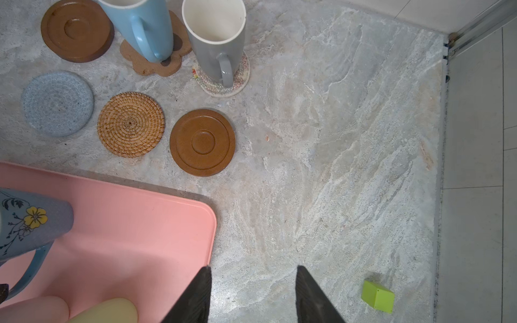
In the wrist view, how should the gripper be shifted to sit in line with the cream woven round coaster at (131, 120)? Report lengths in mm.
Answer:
195 millimeters left, 25 millimeters up.
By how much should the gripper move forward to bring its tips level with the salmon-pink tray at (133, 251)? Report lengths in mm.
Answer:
144 millimeters.
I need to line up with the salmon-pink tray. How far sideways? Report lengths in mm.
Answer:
179 millimeters left.
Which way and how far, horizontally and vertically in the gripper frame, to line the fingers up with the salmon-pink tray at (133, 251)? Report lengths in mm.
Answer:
179 millimeters left, 143 millimeters down.
